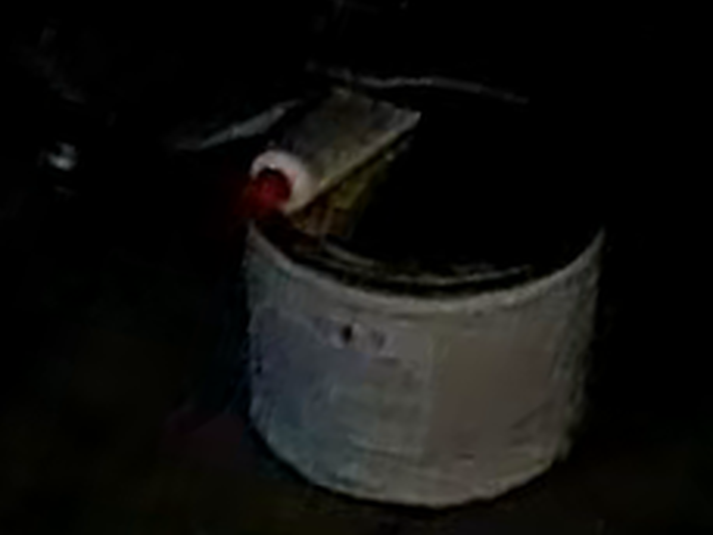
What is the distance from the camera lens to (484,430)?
3.099 ft

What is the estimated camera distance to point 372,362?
93.9 centimetres

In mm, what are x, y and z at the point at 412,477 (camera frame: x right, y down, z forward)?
(26, 97, 969)

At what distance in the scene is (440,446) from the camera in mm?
955

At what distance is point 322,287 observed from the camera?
0.925m

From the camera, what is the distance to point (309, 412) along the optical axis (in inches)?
38.22

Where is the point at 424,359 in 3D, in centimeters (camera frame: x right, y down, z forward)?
(3.0, 4.1, 92.6)

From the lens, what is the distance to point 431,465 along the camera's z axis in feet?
3.156

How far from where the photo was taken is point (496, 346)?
0.908 m

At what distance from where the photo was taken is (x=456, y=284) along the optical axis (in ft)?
2.973

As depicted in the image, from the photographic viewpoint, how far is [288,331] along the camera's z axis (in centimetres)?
94.5
